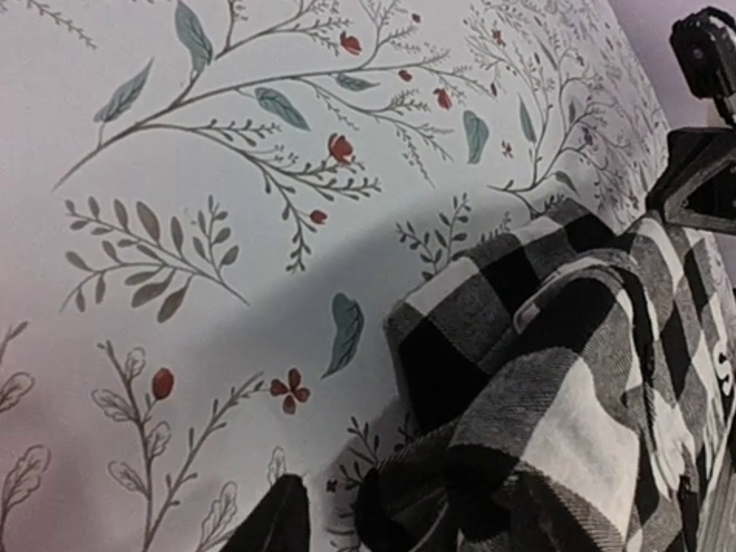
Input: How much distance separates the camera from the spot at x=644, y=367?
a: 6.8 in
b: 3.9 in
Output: a
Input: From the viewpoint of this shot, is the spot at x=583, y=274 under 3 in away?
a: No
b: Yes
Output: a
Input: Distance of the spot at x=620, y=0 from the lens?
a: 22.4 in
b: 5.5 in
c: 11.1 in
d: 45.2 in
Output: a
